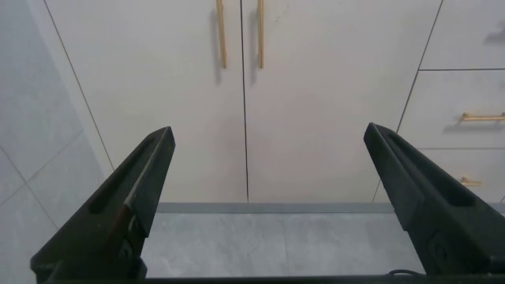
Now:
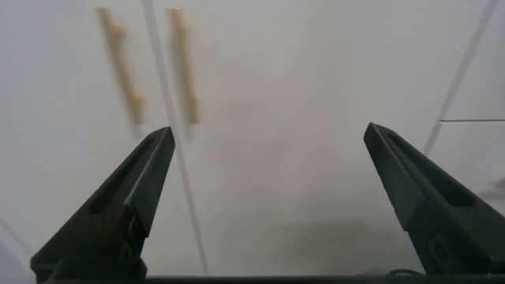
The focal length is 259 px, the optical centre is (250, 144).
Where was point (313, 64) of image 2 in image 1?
[335, 30]
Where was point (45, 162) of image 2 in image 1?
[154, 96]
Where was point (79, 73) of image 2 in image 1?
[193, 33]
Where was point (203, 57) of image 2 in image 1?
[270, 25]
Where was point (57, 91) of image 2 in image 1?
[177, 45]
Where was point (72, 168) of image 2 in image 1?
[171, 102]
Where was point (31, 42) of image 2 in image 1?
[171, 14]
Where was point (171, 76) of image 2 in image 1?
[249, 36]
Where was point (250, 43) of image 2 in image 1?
[299, 16]
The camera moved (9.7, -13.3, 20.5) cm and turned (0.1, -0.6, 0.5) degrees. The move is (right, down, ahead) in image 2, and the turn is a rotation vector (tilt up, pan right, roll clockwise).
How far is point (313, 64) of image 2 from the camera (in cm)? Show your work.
Match in image 1: (335, 30)
Lens distortion: small
Corrected for the turn = (335, 30) rotated by (-0.1, 0.6, -0.5) degrees = (337, 29)
Parallax in y = 29 - 64 = -35 px
Pixels from centre = 29 - 144 = -115 px
Depth = (focal length · move down - pixels from centre · move ahead) / parallax = (259 · (-13.3) - (-115) · 20.5) / (-35) = (-3444.7 - (-2357.5)) / (-35) = -1087.2 / (-35) = 31.1 cm
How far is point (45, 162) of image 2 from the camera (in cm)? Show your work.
Match in image 1: (154, 96)
Lens distortion: small
Corrected for the turn = (154, 96) rotated by (-0.1, 0.6, -0.5) degrees = (157, 97)
Parallax in x = 157 - 45 = 112 px
Pixels from centre = 157 - 250 = -93 px
Depth = (focal length · move right - pixels from centre · move ahead) / parallax = (259 · 9.7 - (-93) · 20.5) / 112 = (2512.3 - (-1906.5)) / 112 = 4418.8 / 112 = 39.5 cm
